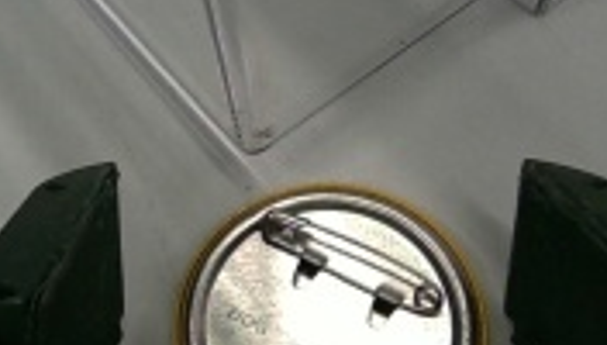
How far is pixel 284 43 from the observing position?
0.442 ft

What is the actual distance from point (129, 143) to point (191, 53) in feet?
0.068

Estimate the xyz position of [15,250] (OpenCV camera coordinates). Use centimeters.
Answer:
(-2.7, 0.7, 6.9)

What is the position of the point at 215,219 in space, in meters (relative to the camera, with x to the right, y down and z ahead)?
(-0.014, 0.007, 0.119)

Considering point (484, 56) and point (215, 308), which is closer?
point (215, 308)

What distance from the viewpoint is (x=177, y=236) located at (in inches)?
4.66

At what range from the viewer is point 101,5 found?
143mm

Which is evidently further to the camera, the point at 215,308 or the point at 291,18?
the point at 291,18

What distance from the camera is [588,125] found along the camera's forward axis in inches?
4.92

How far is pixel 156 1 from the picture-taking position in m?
0.142

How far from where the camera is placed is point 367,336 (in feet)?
0.348

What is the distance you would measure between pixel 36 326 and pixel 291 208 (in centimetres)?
6.0

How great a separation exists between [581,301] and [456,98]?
2.22 inches

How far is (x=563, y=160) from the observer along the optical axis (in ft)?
0.400

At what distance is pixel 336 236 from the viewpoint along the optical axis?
0.372 feet

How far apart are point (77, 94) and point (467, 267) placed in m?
0.073

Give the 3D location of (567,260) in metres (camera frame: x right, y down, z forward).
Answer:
(0.028, 0.009, 0.081)

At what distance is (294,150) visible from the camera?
125 mm

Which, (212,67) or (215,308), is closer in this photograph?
(215,308)

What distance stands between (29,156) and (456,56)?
76 mm

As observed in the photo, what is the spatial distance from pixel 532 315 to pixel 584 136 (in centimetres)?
4.4
